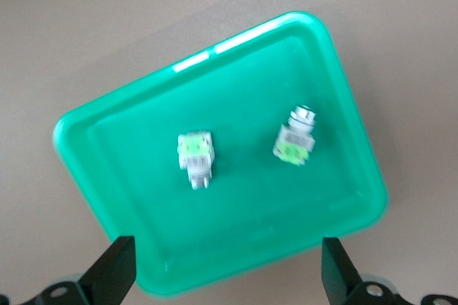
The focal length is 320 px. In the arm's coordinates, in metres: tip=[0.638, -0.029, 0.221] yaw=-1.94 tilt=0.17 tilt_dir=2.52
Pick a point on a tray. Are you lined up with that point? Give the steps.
Tray: pixel (77, 146)
Where the gripper would land: (249, 128)
Error right in the image ≈ -0.200 m
Error up in the image ≈ -0.011 m
Image right, in the arm's axes = (cos(yaw), sin(yaw)) = (cos(-1.94), sin(-1.94)) = (-0.361, -0.933)
Image up, in the arm's axes = (-sin(yaw), cos(yaw)) = (0.933, -0.361)
Move = error right × image right + error up × image up = -0.200 × (-0.361, -0.933) + (-0.011) × (0.933, -0.361) = (0.062, 0.191) m
New position = tip + move = (0.638, -0.029) + (0.062, 0.191) = (0.700, 0.162) m
Distance to move = √(0.062² + 0.191²) = 0.201 m
Lined up (within 0.02 m)? 0.201 ≥ 0.02, so no
